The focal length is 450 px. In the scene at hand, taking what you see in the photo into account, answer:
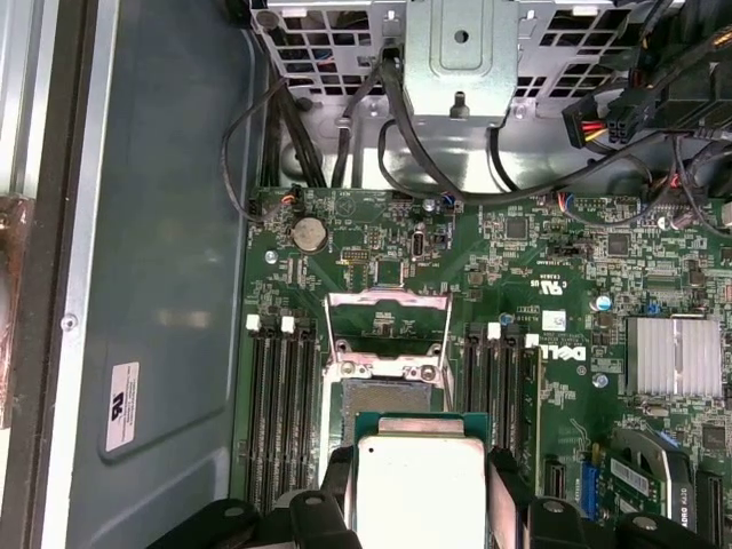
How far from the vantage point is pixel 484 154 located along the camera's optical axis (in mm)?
285

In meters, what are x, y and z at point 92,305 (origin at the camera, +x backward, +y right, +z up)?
(-0.132, -0.080, -0.007)

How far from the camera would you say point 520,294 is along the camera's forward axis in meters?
0.263

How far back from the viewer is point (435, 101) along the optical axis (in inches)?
7.63

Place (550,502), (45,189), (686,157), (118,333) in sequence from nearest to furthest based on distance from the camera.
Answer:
(550,502) < (45,189) < (118,333) < (686,157)

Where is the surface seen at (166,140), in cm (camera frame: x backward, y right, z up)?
(-18.5, -8.1, 5.9)

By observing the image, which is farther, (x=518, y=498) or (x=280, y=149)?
(x=280, y=149)

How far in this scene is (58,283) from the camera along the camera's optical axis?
128mm

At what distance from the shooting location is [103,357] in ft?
0.499

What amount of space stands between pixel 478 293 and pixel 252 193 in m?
0.150

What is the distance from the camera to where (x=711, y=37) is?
0.602 feet

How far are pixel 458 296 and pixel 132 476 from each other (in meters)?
0.184

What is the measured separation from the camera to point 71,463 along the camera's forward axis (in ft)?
0.408

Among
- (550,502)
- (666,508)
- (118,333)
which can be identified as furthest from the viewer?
(666,508)

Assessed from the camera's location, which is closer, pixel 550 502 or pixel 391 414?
pixel 550 502

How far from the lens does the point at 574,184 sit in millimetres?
277

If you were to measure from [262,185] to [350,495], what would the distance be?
208 millimetres

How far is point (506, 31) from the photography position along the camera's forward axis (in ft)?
0.636

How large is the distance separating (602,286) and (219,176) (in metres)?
0.223

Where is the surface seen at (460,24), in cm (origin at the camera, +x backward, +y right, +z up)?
(-19.5, 4.2, 11.2)

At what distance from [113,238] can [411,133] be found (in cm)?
13.2

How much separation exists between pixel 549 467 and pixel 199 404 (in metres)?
0.190
